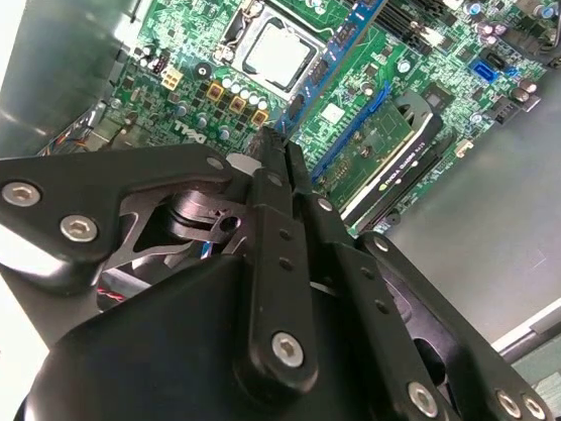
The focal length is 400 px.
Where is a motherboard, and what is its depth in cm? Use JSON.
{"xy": [243, 17], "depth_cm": 25.7}
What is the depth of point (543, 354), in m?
0.172
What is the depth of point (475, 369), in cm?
8.7
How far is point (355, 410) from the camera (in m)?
0.068
